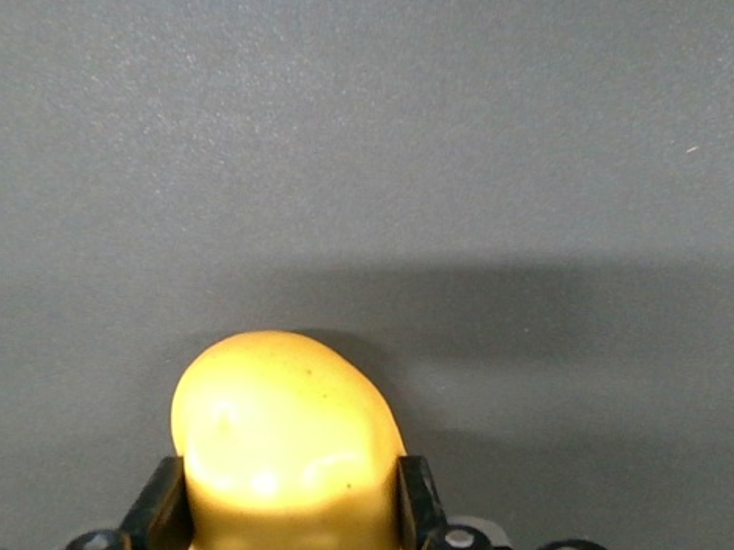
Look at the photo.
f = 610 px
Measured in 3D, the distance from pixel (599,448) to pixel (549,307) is 5 centimeters.
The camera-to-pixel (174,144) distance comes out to 17 centimeters.
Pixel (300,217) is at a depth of 17 centimeters.
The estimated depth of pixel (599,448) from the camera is 18 centimeters.
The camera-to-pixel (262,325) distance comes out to 18 centimeters.
